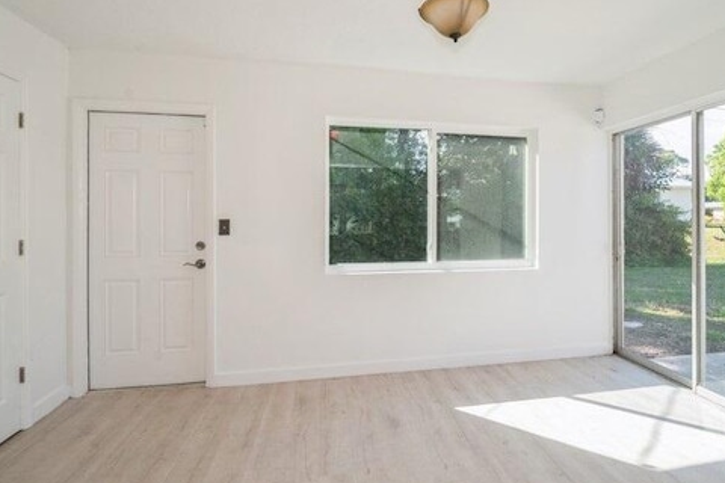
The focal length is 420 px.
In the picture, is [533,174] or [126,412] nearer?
[126,412]

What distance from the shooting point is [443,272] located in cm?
359

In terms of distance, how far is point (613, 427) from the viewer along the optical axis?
2504mm

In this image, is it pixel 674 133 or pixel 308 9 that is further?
pixel 674 133

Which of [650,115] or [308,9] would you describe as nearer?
[308,9]

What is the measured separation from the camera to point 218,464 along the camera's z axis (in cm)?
238

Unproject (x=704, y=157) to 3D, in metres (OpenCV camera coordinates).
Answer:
(2.48, -0.61, 2.75)

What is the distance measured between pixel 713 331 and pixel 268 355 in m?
3.31

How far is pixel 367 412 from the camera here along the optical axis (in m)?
2.88

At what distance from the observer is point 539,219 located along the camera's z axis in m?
3.68

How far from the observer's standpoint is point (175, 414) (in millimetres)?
2989

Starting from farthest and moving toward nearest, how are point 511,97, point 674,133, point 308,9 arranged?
point 511,97
point 674,133
point 308,9

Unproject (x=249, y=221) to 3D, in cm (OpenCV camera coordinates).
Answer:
(-85, -17, 339)

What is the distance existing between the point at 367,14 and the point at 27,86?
2.18 meters

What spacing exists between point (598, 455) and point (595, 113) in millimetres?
2885

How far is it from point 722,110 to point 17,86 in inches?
179

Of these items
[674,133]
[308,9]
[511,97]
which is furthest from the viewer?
[511,97]

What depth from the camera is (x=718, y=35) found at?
2.46m

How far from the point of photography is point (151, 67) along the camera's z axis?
3266 mm

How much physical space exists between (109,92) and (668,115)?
4263mm

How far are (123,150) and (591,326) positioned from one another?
13.9ft

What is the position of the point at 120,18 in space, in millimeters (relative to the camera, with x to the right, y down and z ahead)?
(-1470, -1378, 2697)

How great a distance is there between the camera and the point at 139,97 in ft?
10.7
